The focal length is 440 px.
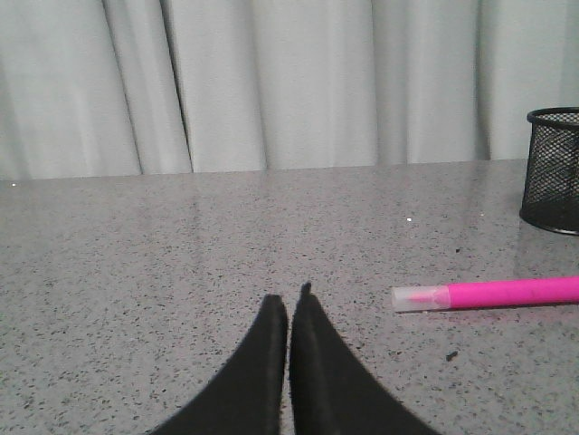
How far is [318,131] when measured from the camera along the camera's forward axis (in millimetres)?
620

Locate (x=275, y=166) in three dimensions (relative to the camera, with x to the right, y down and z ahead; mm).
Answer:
(-21, -49, 655)

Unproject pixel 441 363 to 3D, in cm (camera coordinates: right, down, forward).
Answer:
(8.3, 9.0, 24.6)

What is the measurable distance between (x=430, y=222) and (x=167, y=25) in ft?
1.334

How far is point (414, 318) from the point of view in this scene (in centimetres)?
28.6

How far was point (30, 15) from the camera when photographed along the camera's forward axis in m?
0.566

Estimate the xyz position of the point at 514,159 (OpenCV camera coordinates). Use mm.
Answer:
(306, -54, 614)

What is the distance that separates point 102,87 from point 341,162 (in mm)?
334

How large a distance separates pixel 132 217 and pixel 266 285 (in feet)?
0.725

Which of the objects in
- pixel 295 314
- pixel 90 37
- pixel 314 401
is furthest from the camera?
pixel 90 37

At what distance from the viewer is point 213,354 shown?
0.263 meters

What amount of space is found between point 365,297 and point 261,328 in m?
0.231

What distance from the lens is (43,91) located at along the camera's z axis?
60.3 cm

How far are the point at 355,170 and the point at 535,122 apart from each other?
256mm

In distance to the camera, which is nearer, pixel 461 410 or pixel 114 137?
pixel 461 410

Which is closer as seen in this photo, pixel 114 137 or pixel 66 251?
pixel 66 251

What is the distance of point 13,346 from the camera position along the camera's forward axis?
0.283 metres

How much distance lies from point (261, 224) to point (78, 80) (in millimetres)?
337

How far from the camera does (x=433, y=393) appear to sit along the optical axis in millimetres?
227

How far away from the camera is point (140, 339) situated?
0.923 feet

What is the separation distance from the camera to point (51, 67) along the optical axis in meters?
0.588

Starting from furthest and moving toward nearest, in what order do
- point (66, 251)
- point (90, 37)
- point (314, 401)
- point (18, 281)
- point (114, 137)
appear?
point (114, 137) > point (90, 37) > point (66, 251) > point (18, 281) > point (314, 401)

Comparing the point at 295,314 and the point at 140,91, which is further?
the point at 140,91
